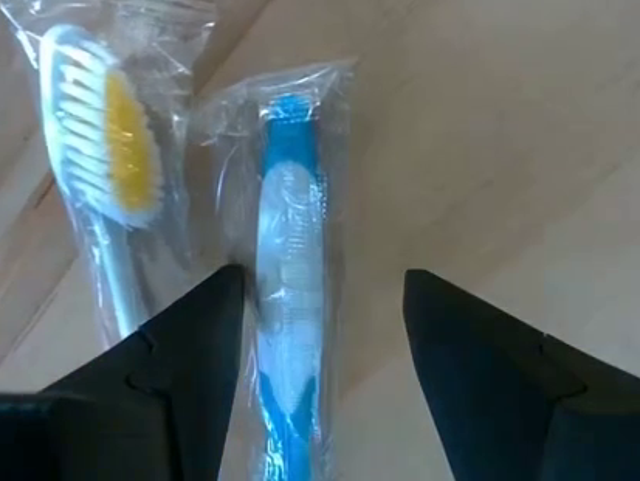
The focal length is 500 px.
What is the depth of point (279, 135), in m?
0.086
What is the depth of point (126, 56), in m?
0.080
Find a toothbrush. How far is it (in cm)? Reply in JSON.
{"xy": [290, 211], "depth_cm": 9.1}
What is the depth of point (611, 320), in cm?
12.4
